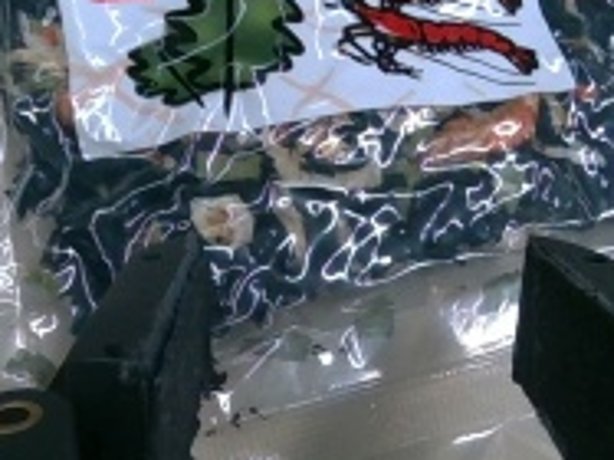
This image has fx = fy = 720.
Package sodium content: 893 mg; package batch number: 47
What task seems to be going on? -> A gripper seems to be reaching for a plastic food package.
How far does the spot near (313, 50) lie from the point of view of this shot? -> about 14.6 cm
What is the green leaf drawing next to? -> A red shrimp drawing
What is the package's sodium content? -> 893 mg
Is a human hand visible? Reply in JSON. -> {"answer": false}
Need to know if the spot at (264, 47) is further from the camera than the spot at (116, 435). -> yes
